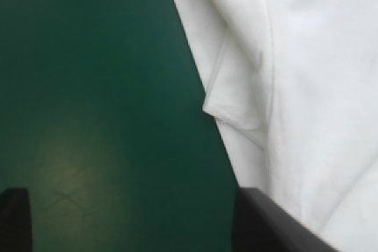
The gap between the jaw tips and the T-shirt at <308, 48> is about 0.18 m.
